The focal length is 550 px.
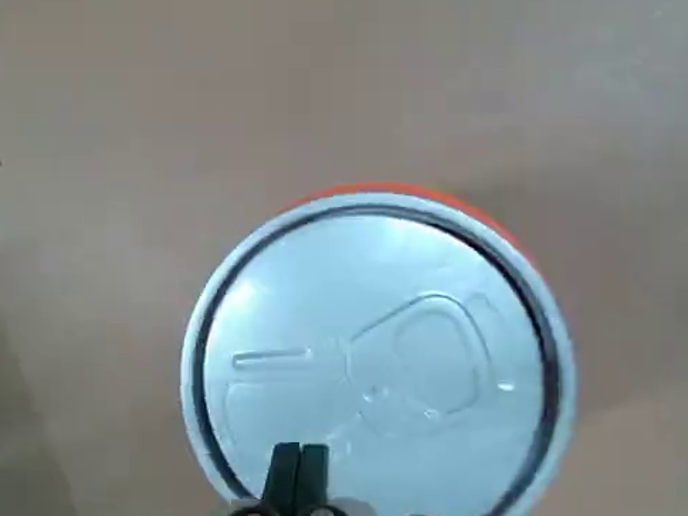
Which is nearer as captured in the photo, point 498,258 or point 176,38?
point 498,258

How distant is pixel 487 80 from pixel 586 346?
0.697 feet

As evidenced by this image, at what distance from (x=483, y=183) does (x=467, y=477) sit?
0.250 meters

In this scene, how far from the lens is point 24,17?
45.5cm

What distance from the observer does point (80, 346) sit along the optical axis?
0.458m

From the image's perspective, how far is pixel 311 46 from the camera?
1.403 feet

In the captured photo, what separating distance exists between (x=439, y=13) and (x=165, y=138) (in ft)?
0.767

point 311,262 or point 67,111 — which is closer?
point 311,262

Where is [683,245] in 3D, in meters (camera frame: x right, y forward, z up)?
(0.246, 0.400, 0.009)

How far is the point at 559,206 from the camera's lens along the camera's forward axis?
0.410 m

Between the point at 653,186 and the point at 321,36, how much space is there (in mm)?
271

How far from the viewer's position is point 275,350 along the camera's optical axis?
226 mm

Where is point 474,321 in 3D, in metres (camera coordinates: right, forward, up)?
(0.051, 0.216, -0.025)

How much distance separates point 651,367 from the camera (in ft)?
1.329

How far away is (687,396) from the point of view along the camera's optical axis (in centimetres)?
40.3

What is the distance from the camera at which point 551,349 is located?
0.697 feet

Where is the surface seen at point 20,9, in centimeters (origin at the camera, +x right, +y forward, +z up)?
(-26.9, 45.5, 20.7)

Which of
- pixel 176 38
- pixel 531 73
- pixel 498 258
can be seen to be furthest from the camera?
pixel 176 38

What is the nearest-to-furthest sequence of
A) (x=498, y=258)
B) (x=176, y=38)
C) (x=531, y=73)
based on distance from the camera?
(x=498, y=258) < (x=531, y=73) < (x=176, y=38)

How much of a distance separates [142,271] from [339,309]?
0.922ft

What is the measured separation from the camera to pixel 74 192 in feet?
1.492

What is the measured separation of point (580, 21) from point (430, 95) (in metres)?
0.118

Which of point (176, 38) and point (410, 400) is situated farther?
point (176, 38)
